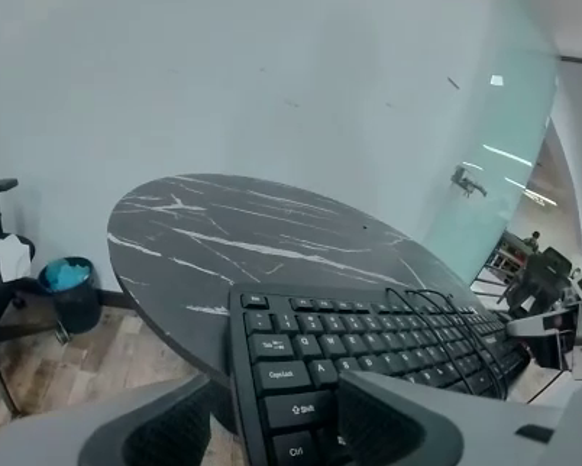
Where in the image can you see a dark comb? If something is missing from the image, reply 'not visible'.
not visible
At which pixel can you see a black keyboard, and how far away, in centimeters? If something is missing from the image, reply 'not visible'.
(380, 339), 12.6 centimeters
